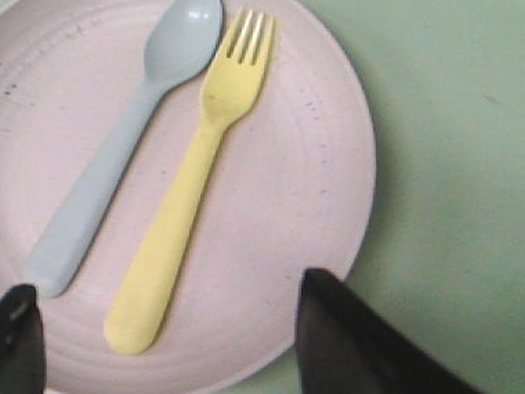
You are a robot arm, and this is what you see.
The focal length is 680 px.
- How far forward must the end effector still travel before its fingertips draw even with the fork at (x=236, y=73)?
A. 12 inches
B. 8 inches
- B.
- What's the left-right, up-down, front-back correction to get the jaws on the spoon at (x=181, y=46) in inches? Round it.
- 0 inches to the right, then 0 inches up, then 9 inches forward
- In which lateral direction, left or right, does the plate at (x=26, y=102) sit relative to the gripper?
A. right
B. left
- B.
- Do you need to move left to be aligned with the tray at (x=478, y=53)?
A. Yes
B. No
- B.
- How far does the camera sit from the tray?
A. 12 inches
B. 6 inches
C. 3 inches
D. 1 inch
- A.
